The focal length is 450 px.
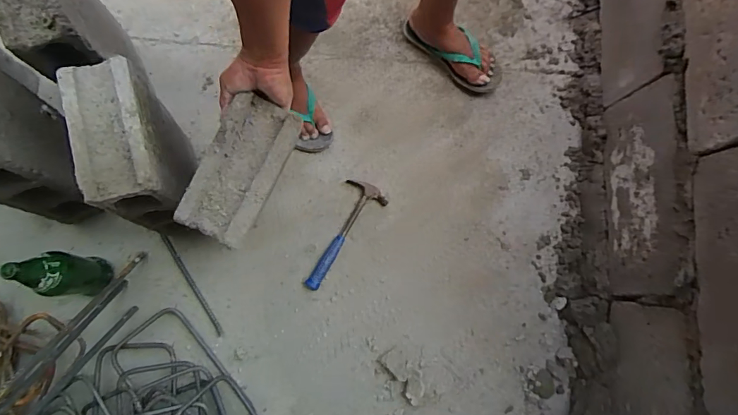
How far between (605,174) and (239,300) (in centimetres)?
83.0

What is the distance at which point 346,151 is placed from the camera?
1.031 m

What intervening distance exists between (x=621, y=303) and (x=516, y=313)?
0.194 m

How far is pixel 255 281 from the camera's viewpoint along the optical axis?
0.961 meters

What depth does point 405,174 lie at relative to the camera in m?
1.042

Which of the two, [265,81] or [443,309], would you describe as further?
[443,309]

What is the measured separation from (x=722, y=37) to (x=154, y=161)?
2.937 feet

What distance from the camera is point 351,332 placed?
956mm

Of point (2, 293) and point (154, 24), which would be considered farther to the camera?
point (154, 24)

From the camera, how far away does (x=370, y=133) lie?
1.051 m

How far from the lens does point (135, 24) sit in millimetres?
1014

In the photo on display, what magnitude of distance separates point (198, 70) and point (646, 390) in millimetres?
1115

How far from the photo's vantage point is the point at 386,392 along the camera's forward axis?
0.943 meters

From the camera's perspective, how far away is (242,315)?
3.095 ft

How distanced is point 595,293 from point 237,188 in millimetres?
762

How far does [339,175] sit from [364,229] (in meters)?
0.137

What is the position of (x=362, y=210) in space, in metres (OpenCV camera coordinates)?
(-0.020, 0.006, 1.006)

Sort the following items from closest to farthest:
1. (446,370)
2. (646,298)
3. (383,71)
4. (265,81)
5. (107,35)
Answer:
(265,81) → (107,35) → (646,298) → (446,370) → (383,71)

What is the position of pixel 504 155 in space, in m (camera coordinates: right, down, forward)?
(0.308, -0.121, 1.071)

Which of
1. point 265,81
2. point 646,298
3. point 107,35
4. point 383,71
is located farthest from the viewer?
point 383,71

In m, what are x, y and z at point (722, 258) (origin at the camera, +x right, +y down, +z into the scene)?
(0.515, 0.074, 0.722)

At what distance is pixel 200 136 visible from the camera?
1004 millimetres

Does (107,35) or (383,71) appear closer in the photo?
(107,35)
